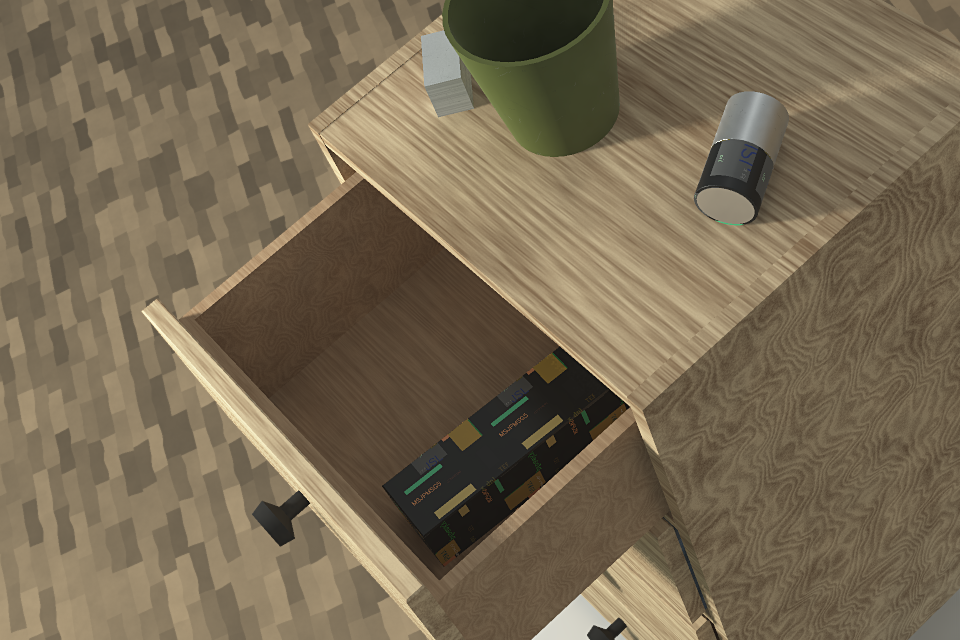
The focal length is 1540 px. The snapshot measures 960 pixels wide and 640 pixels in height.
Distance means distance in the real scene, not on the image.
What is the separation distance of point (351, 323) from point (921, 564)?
1.554 feet

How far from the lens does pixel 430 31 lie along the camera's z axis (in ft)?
2.996

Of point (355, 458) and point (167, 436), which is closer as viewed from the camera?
point (355, 458)

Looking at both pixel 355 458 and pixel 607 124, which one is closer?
pixel 607 124

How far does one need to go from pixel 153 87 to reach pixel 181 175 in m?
0.268

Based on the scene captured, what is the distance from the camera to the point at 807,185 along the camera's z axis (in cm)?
78.0

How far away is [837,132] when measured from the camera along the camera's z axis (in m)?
0.793

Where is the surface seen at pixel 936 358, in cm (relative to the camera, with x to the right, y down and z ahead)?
(27.7, 2.3, 93.3)

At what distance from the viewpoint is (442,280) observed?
98.8 centimetres

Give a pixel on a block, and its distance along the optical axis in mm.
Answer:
(445, 76), 853 mm

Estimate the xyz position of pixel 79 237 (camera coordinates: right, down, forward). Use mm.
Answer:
(-778, -160, 2983)

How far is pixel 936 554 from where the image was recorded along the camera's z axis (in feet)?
3.771

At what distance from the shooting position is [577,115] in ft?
2.633

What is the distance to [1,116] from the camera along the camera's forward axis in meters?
3.238

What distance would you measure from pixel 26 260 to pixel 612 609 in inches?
81.02

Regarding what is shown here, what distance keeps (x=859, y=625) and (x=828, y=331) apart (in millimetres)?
392

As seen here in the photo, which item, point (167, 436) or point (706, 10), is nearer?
point (706, 10)

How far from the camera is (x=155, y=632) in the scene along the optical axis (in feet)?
8.066
